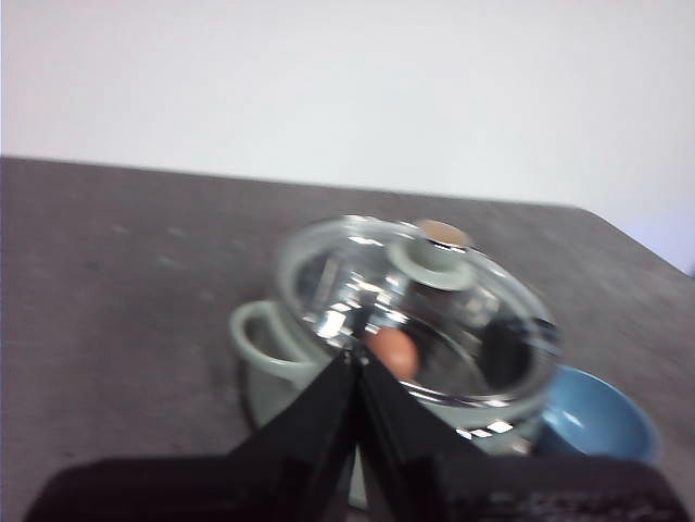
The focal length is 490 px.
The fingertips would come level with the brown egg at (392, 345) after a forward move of 9 in.
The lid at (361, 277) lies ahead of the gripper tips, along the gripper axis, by 13 in.
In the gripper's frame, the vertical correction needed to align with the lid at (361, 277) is 4 in down.
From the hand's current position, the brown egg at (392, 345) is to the right.
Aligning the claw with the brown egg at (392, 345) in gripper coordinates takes 1 in to the right and 5 in down.
